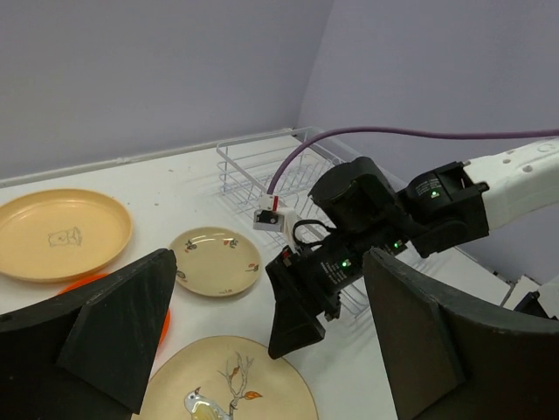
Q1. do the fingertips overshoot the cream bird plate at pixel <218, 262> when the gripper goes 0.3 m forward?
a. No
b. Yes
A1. b. Yes

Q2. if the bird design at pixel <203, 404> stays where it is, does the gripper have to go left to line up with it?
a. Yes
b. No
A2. a. Yes

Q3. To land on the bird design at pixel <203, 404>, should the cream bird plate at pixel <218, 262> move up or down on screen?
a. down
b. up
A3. a. down

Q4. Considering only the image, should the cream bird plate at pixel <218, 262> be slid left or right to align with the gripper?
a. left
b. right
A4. b. right

